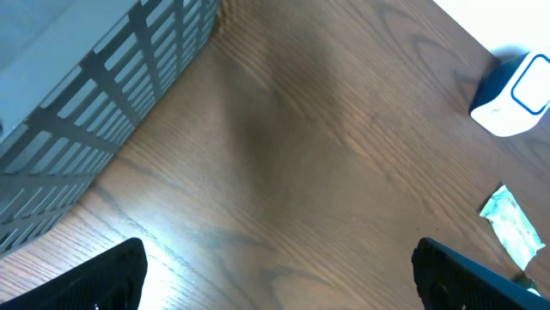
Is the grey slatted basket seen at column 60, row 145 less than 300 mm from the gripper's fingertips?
Yes
